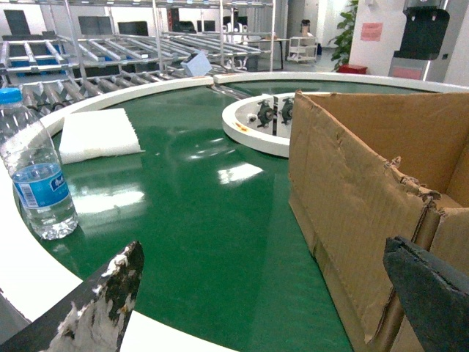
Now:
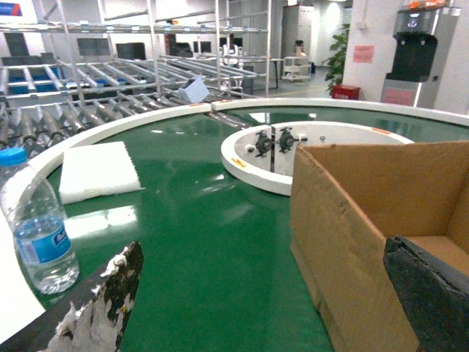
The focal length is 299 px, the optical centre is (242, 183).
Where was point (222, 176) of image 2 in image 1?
[222, 140]
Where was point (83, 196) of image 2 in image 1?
[84, 157]
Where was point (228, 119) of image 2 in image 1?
[230, 91]
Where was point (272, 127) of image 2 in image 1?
[275, 97]
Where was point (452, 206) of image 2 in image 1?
[454, 162]
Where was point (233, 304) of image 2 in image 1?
[230, 250]
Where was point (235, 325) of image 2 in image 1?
[231, 268]
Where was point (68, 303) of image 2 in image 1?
on the gripper
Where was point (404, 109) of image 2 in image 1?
[411, 83]
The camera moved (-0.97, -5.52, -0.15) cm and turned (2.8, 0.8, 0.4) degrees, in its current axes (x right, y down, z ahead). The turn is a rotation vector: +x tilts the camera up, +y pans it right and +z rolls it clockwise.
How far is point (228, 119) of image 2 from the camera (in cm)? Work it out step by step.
Match in image 1: (230, 91)
Lens distortion: small
Corrected for the turn = (230, 91) rotated by (-2.8, -0.8, -0.4) degrees = (225, 107)
Shift in y = 107 - 119 = -12 px
Pixels from centre = 107 - 183 = -76 px
Depth = (focal length * move down - pixels from centre * move ahead) / shift = (299 * (-5.52) - (-76) * (-0.15)) / (-12) = (-1650.48 - 11.4) / (-12) = -1661.88 / (-12) = 138.5 cm
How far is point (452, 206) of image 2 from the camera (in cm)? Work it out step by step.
Match in image 1: (454, 162)
Lens distortion: small
Corrected for the turn = (454, 162) rotated by (-2.8, -0.8, -0.4) degrees = (447, 175)
Shift in y = 175 - 206 = -31 px
Pixels from centre = 175 - 183 = -8 px
Depth = (focal length * move down - pixels from centre * move ahead) / shift = (299 * (-5.52) - (-8) * (-0.15)) / (-31) = (-1650.48 - 1.2) / (-31) = -1651.68 / (-31) = 53.3 cm
